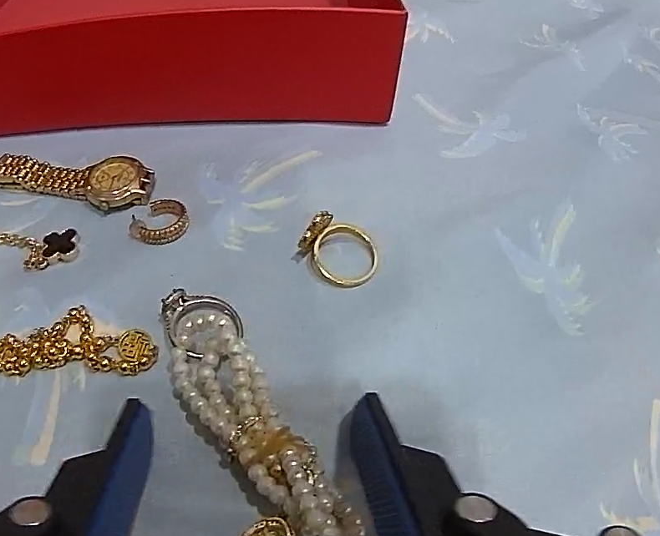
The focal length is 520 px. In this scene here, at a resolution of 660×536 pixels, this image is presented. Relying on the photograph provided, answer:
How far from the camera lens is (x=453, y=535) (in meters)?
0.074

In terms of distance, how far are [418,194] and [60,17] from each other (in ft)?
0.787

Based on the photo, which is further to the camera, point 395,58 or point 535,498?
point 395,58

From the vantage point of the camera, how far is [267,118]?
0.642ft

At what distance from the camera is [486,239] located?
16.8 centimetres

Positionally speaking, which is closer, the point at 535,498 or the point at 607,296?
the point at 535,498

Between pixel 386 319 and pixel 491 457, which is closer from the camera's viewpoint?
pixel 491 457

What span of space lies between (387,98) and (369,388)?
0.115 meters

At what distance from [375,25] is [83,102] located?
0.114 meters

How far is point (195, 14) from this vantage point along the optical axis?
15.6 cm

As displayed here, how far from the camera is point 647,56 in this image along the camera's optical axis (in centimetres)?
30.1

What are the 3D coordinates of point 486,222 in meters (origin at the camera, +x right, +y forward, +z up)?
(0.054, 0.173, 0.016)

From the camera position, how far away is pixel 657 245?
0.177 m

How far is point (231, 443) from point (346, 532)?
0.108 feet

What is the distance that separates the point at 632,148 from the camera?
218mm

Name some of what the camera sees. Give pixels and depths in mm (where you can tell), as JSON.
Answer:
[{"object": "gold watch", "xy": [83, 179], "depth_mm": 166}, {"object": "pearl bracelet", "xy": [225, 382]}, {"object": "empty red box", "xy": [126, 73], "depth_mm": 171}, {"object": "clover chain", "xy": [1, 234]}, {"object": "gold ring", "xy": [343, 253]}]

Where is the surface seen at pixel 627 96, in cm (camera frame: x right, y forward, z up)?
(17.4, 25.2, 9.8)

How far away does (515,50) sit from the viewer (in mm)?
259
